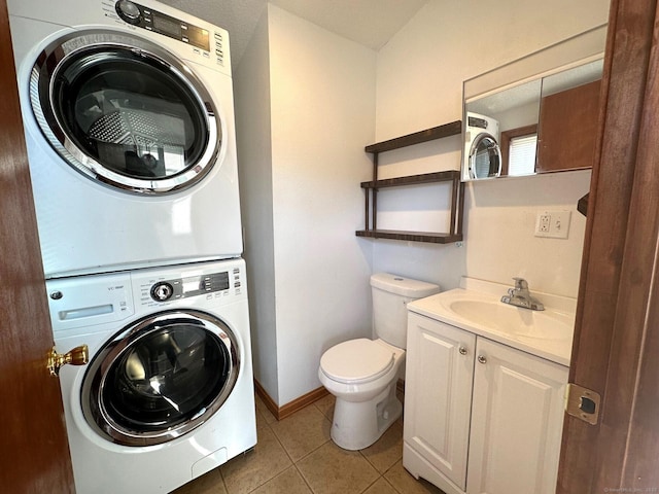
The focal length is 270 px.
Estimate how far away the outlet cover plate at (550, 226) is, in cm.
115.0
